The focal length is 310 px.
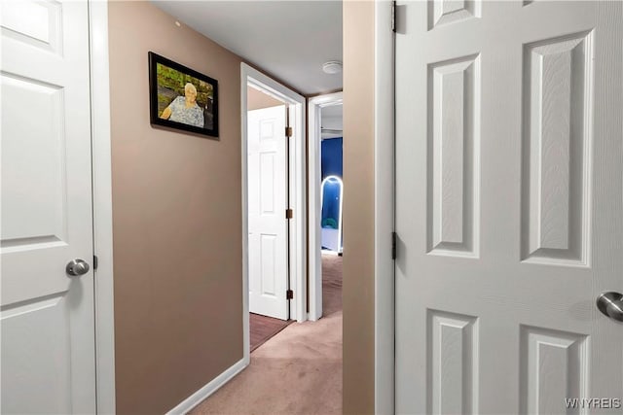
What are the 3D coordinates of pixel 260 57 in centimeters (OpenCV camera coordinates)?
(-35, -104, 217)

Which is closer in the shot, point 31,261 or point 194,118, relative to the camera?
point 31,261

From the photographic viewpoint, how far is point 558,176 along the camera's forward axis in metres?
0.89

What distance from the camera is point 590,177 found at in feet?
2.80

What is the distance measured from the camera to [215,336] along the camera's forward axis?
2031 millimetres

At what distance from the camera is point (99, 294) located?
1.39 meters

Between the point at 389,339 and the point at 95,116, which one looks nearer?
the point at 389,339

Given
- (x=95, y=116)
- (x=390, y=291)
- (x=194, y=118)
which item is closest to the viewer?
(x=390, y=291)

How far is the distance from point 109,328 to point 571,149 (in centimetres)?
186

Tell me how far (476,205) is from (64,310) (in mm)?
1620

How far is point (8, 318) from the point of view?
1.13 meters

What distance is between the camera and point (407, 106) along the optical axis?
1068 mm

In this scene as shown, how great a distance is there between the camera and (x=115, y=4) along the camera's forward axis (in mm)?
1411

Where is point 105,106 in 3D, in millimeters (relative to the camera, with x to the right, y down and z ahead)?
(-908, -447, 1385)

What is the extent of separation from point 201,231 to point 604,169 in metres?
1.82

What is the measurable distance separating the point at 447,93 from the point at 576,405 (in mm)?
990

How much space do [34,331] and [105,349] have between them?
29 centimetres

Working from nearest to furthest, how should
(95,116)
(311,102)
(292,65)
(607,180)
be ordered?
(607,180), (95,116), (292,65), (311,102)

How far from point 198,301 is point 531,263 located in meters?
1.70

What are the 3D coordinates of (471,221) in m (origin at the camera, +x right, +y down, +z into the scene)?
(0.51, 0.04, 1.00)

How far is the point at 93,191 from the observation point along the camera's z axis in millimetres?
1369

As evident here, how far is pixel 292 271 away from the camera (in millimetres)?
3023

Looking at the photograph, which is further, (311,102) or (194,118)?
(311,102)
